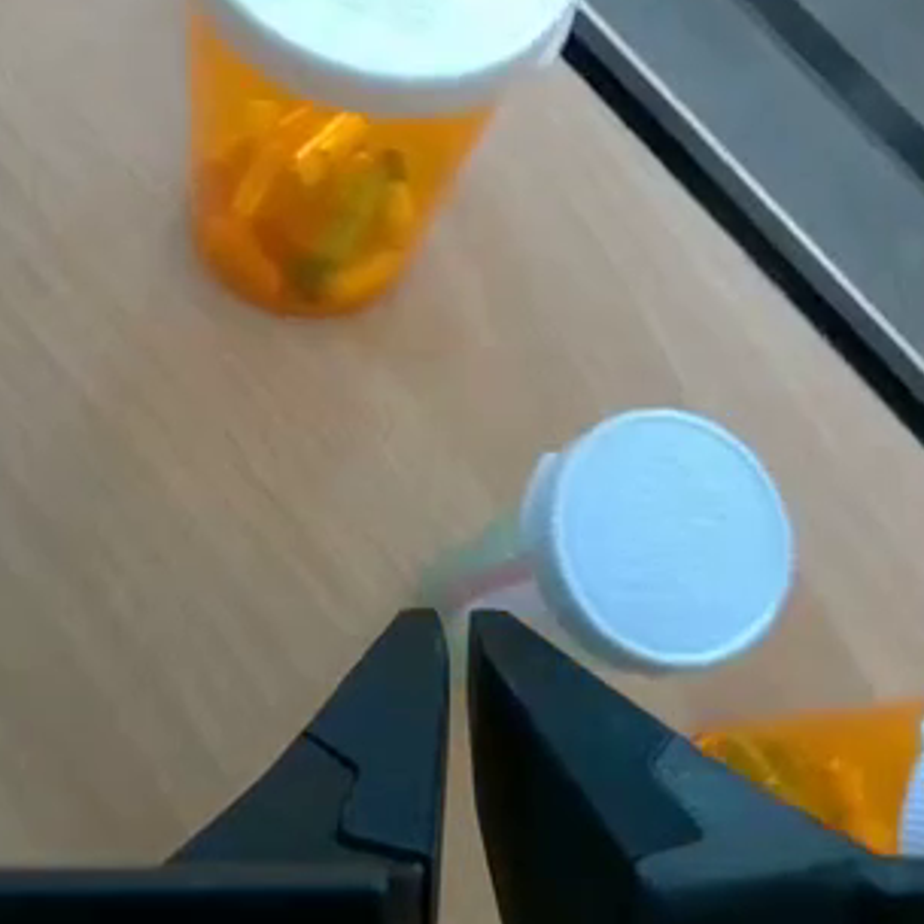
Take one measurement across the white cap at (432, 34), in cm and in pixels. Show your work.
Physical size ≈ 3.5 cm
Edge pixels: (223, 34), (563, 34)
Size in pixels = 563 - 223 = 340 px
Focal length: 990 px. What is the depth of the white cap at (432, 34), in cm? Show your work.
Distance = focal length × physical size / size in pixels = 990 × 3.5 / 340 = 10.2 cm
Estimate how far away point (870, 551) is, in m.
0.170
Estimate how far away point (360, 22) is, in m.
0.096
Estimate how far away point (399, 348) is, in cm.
16.0
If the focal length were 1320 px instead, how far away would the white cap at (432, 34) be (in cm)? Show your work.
Distance = focal length × physical size / size in pixels = 1320 × 3.5 / 340 = 13.6 cm
